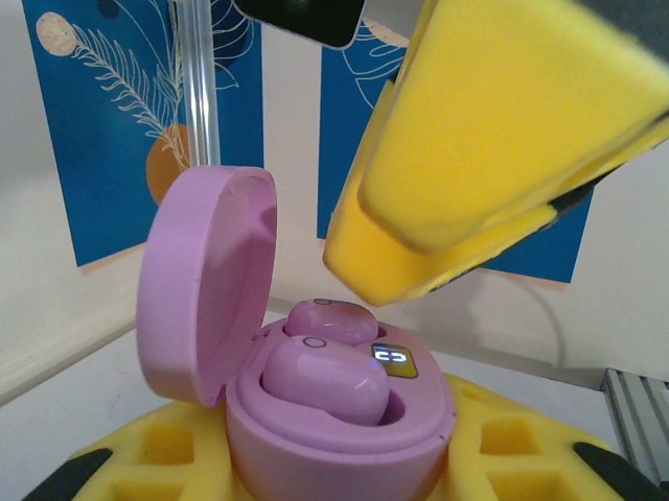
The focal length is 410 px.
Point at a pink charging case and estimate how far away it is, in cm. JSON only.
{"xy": [205, 344], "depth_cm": 7.2}
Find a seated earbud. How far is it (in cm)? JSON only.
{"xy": [309, 371], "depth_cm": 6.0}
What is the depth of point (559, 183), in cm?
5.5
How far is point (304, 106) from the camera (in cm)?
68.9
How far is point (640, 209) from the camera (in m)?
0.54
